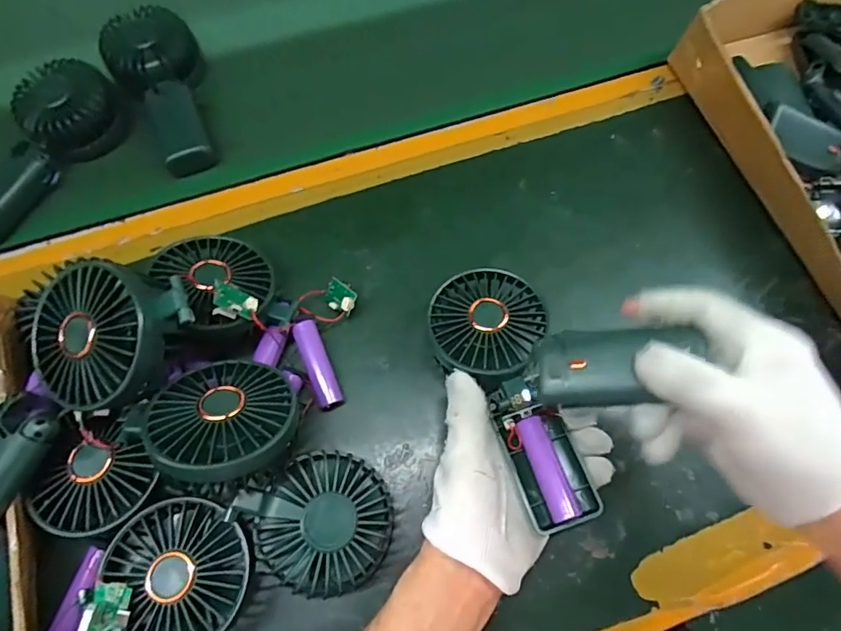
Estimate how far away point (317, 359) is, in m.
0.362
